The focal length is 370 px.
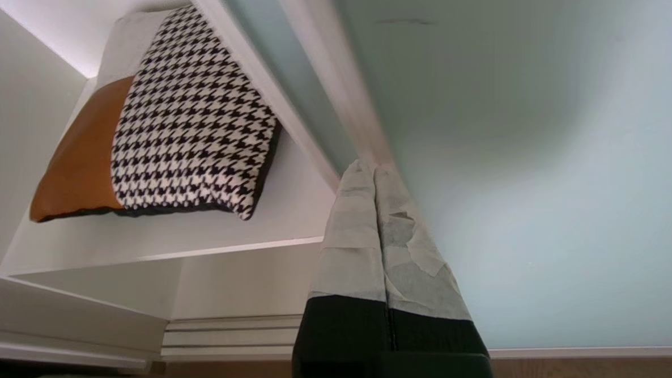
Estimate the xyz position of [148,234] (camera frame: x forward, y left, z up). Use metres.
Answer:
(0.583, 0.302, -0.074)

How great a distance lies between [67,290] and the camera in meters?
0.77

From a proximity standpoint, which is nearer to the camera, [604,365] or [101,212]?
[101,212]

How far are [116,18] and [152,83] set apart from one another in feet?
0.92

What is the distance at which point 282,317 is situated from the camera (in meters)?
0.95

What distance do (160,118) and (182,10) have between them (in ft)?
0.88

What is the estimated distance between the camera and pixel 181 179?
1.551 ft

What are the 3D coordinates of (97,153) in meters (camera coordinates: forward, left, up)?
(0.538, 0.354, 0.052)

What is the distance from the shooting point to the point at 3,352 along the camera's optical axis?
0.71 meters

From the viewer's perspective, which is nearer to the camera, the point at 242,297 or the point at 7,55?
the point at 7,55

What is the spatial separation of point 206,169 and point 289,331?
612 mm

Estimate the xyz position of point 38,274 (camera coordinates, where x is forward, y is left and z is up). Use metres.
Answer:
(0.726, 0.600, -0.172)

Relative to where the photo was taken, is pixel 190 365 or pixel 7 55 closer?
pixel 7 55

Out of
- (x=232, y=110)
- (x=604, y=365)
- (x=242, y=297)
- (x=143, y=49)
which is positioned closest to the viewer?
(x=232, y=110)

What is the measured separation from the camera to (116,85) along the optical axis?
58.6cm

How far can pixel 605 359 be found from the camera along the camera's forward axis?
75.4 centimetres

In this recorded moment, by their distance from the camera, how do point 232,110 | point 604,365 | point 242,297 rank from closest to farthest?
1. point 232,110
2. point 604,365
3. point 242,297

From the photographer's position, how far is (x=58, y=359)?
814mm

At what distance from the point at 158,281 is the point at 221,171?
736 mm

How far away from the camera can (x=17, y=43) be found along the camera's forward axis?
0.72m

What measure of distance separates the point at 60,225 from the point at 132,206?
0.26 metres

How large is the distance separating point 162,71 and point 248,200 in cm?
28.9

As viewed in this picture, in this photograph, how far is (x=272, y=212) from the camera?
523 millimetres
